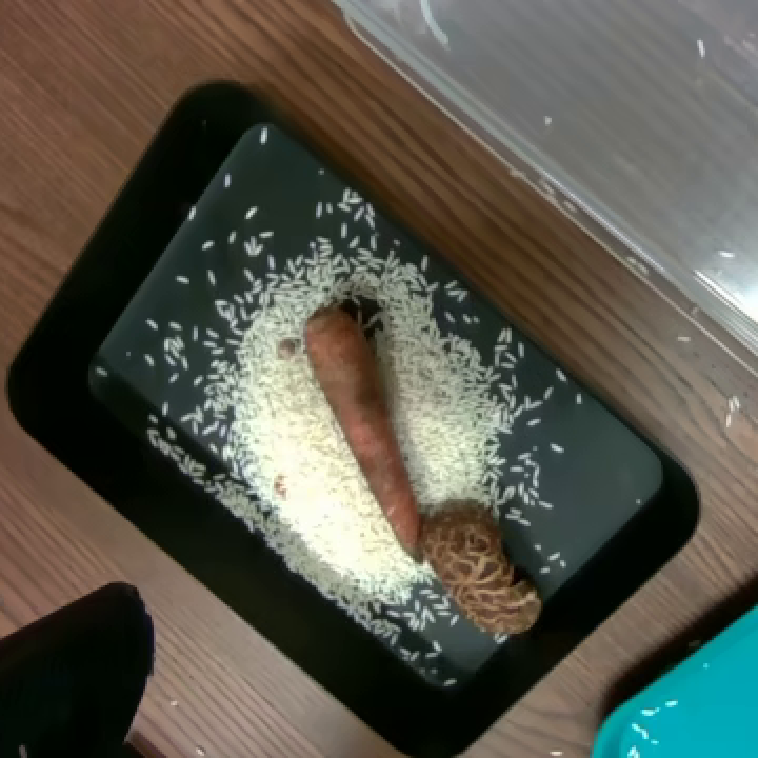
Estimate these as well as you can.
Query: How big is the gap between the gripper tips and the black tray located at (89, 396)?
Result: about 32.0 cm
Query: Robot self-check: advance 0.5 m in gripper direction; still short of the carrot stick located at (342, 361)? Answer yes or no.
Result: no
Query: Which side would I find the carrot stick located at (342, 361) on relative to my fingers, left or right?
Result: left
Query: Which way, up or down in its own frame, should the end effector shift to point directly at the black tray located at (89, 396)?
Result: down
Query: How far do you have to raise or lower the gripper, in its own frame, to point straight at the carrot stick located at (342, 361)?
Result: 5.1 cm down
